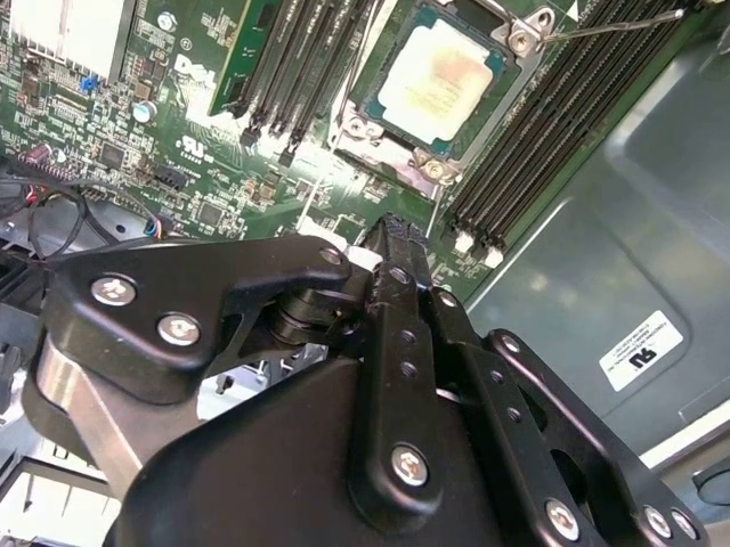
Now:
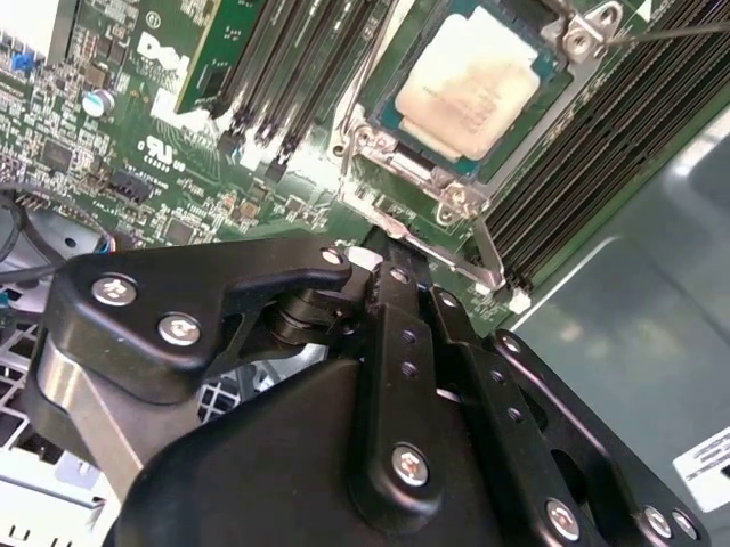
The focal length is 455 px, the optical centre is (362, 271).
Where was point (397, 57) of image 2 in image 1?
[378, 61]
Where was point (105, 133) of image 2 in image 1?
[150, 135]
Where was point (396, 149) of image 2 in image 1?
[382, 136]
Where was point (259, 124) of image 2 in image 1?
[272, 121]
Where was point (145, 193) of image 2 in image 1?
[182, 182]
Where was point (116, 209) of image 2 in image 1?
[159, 197]
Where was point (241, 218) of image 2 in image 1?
[260, 199]
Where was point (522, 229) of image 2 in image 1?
[492, 197]
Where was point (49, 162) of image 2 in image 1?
[106, 161]
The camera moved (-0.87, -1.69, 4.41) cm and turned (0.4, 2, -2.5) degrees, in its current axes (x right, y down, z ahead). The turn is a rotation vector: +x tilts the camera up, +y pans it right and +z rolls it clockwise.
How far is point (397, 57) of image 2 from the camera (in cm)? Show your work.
Same point in image 1: (378, 61)
Lens distortion: small
With the camera's turn undone = (378, 61) rotated by (-0.4, -2, 2.5) degrees = (371, 66)
Disparity in x = 371 - 397 = -26 px
Pixels from centre = 371 - 362 = 9 px
Depth = (focal length * move right - pixels from centre * move ahead) / disparity = (455 * (-0.87) - 9 * 4.41) / (-26) = (-395.85 - 39.69) / (-26) = -435.54 / (-26) = 16.8 cm
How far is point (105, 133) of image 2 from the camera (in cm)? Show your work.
Same point in image 1: (150, 135)
Lens distortion: small
With the camera's turn undone = (150, 135) rotated by (-0.4, -2, 2.5) degrees = (137, 127)
Disparity in x = 137 - 105 = 32 px
Pixels from centre = 137 - 362 = -225 px
Depth = (focal length * move right - pixels from centre * move ahead) / disparity = (455 * (-0.87) - (-225) * 4.41) / 32 = (-395.85 - (-992.25)) / 32 = 596.4 / 32 = 18.6 cm
